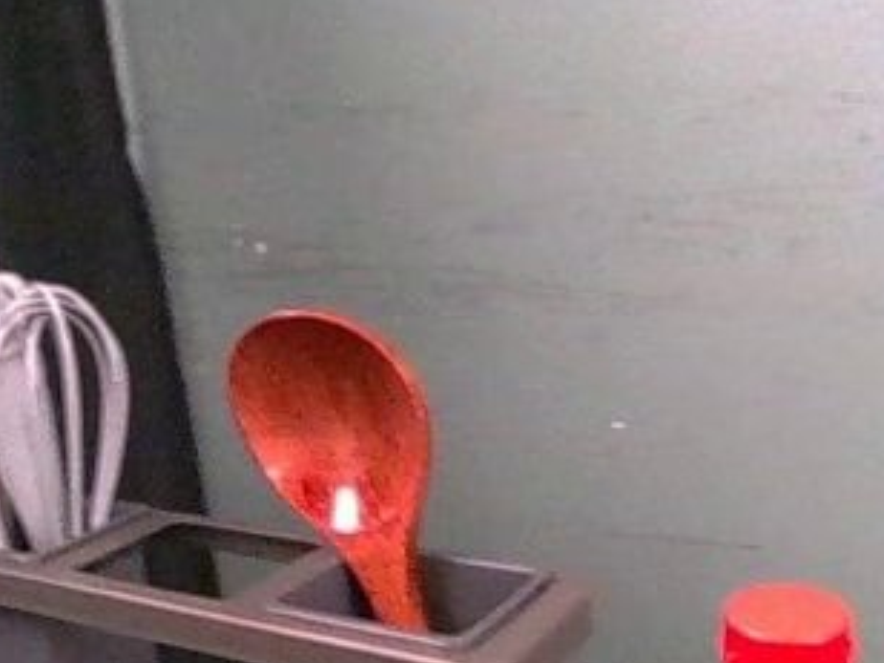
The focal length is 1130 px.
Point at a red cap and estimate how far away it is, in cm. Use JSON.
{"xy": [790, 635], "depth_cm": 24.8}
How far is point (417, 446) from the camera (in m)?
0.312
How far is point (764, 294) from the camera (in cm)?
79.5
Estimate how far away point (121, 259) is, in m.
0.997
